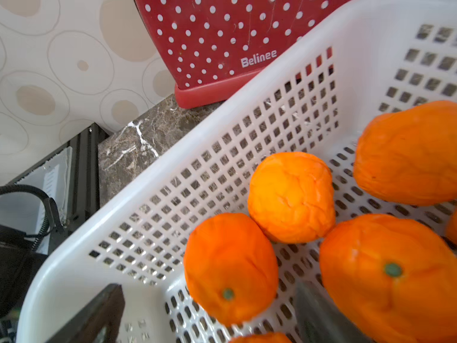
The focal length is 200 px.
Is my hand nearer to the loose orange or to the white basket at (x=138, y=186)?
loose orange
